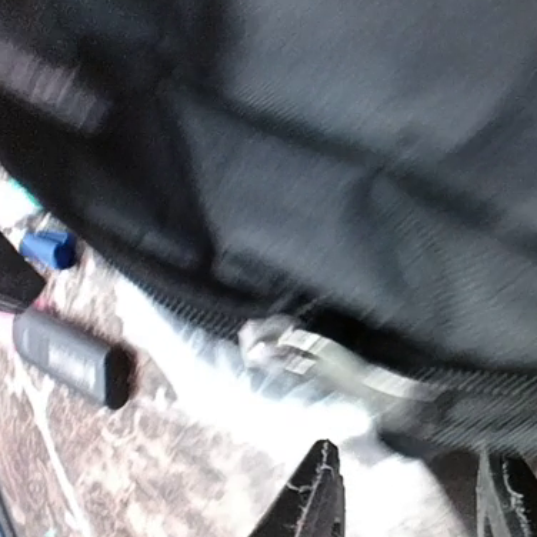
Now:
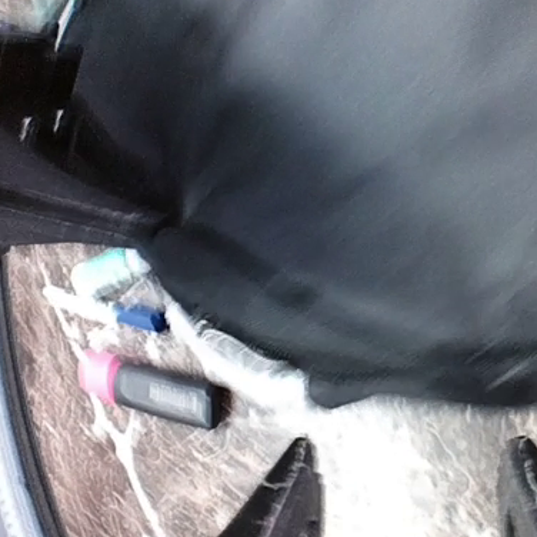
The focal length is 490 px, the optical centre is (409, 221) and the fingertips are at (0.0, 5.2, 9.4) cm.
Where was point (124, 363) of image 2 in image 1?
[29, 313]
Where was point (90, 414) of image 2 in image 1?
[12, 369]
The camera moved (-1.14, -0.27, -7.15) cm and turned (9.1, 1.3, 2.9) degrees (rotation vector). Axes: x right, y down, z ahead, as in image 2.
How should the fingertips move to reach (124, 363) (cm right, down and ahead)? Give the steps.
Same point in image 1: (29, 313)
Lens distortion: too large to triangulate
Depth by eye: about 21.9 cm
Right of the camera: about -14.9 cm
Down from the camera: about 7.4 cm
From the fingertips = (right, down, depth) - fingertips = (-14.9, 7.4, 21.9) - (0.0, 5.2, 9.4) = (-14.9, 2.2, 12.5) cm
Between the fingers? no
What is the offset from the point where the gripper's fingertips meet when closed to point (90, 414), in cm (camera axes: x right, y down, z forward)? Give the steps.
Same point in image 1: (12, 369)
Lens distortion: too large to triangulate
Depth by eye: about 24.4 cm
Right of the camera: about -19.9 cm
Down from the camera: about 12.0 cm
From the fingertips = (right, down, depth) - fingertips = (-19.9, 12.0, 24.4) - (0.0, 5.2, 9.4) = (-19.9, 6.8, 15.0) cm
Between the fingers? no
